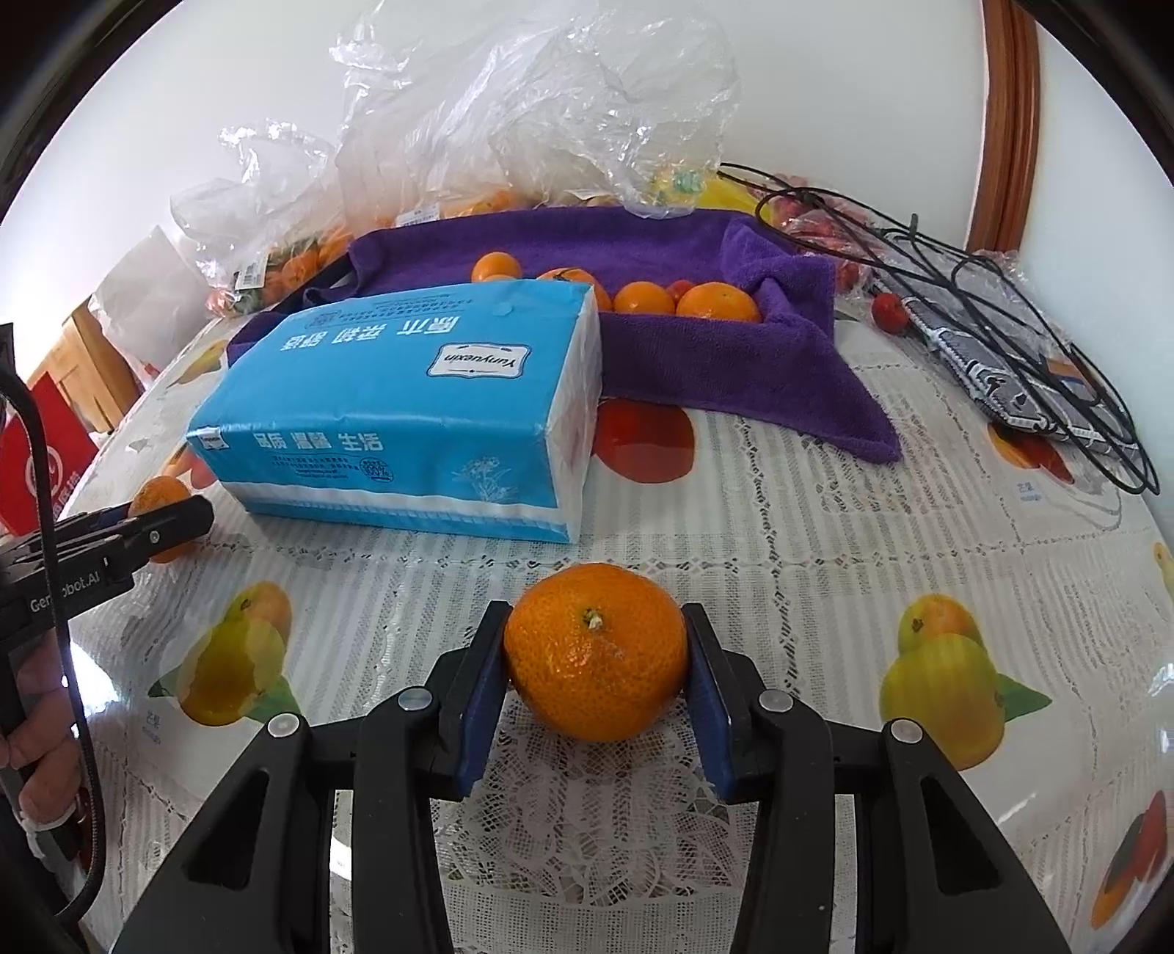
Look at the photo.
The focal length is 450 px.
(1) Please work out how wide the mandarin seen at (596, 647) is. Report lengths in inches. Number only.
Solution: 1.6
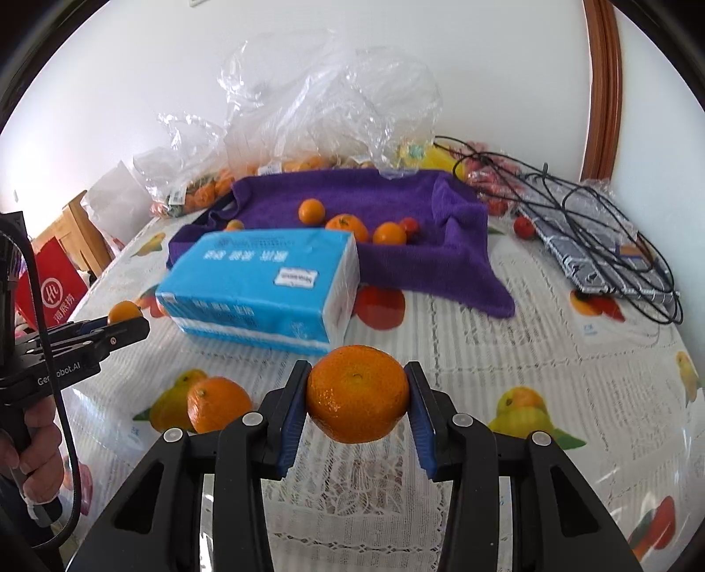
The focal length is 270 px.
(2) Please work out how wide the orange seen at (358, 386) is. Report lengths in inches. Number only.
Solution: 1.5
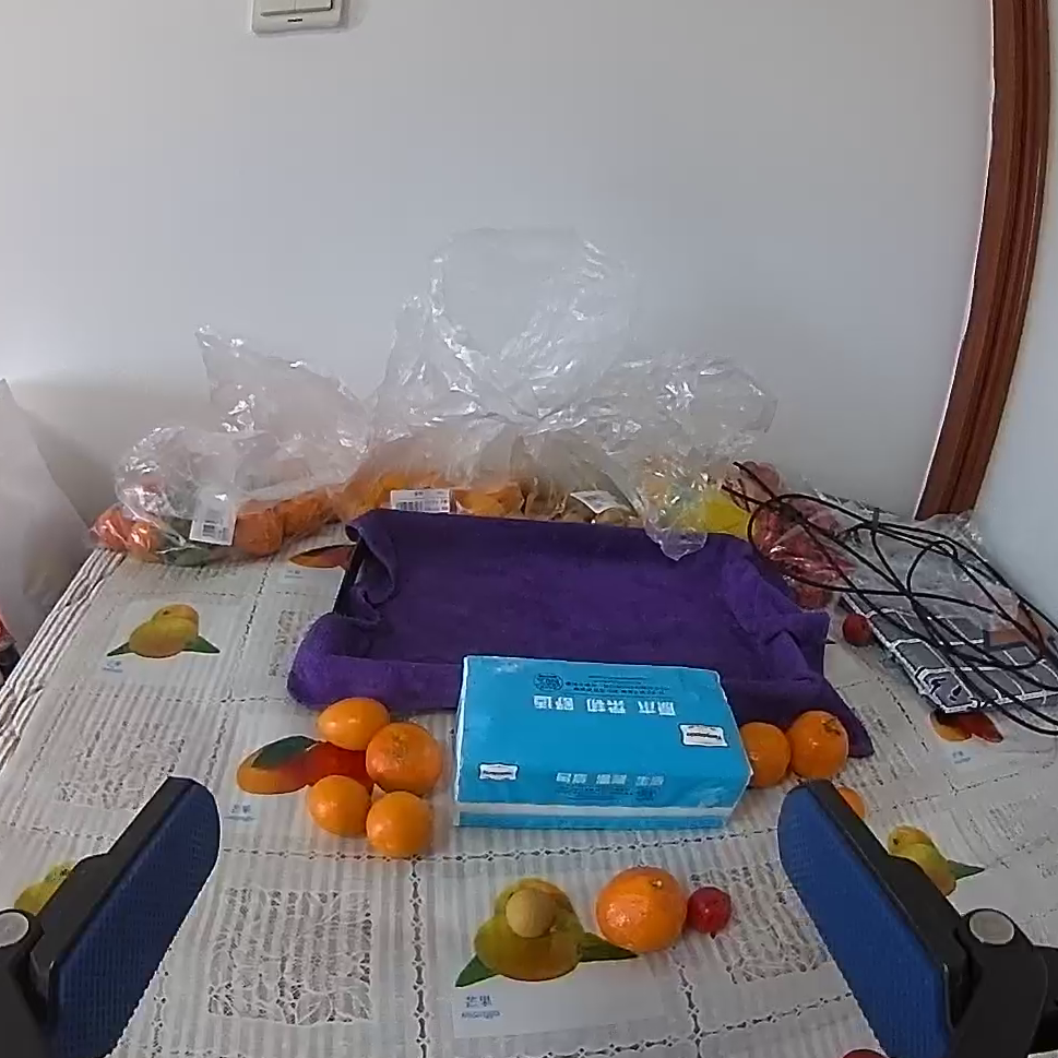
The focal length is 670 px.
(3) Please work out how wide the blue tissue box is. Report lengths in inches. Number only.
Solution: 3.6
